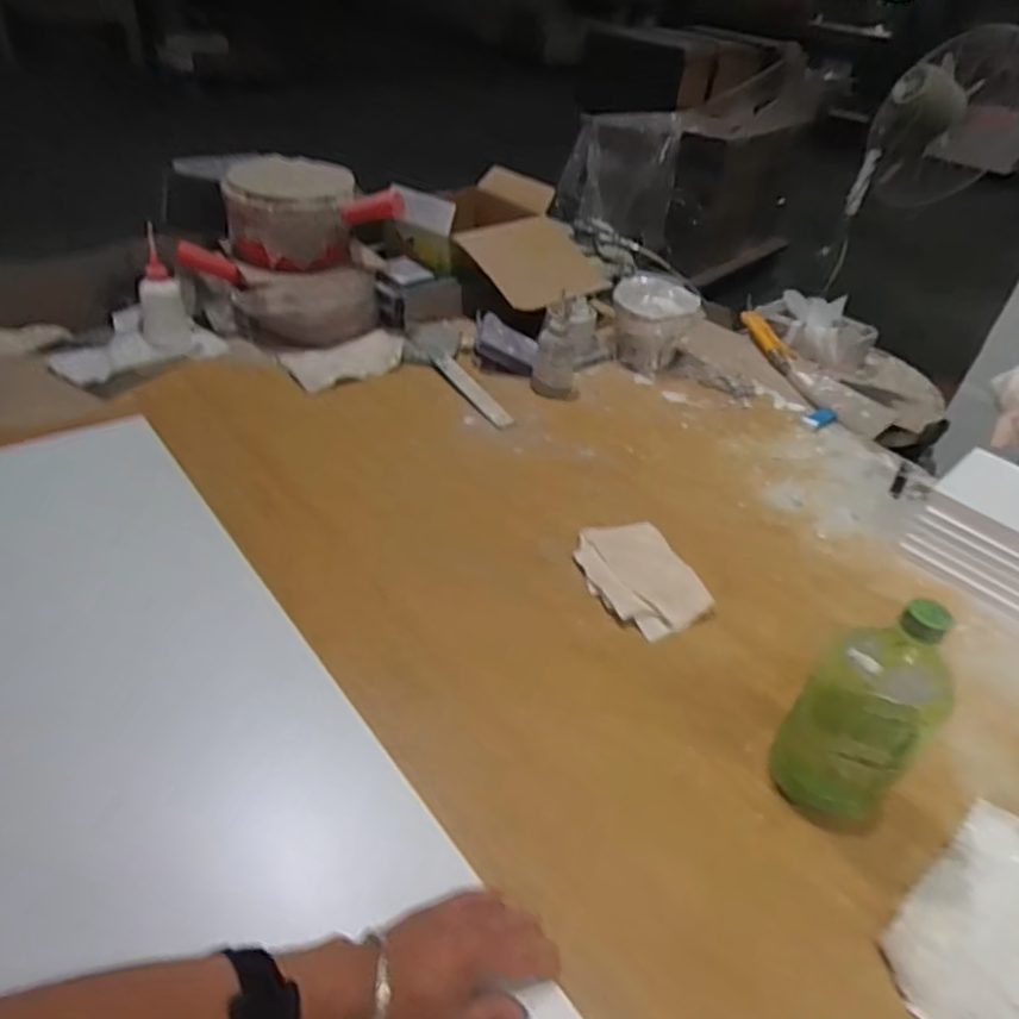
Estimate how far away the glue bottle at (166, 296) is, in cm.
105.8
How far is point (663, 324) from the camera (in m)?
1.100
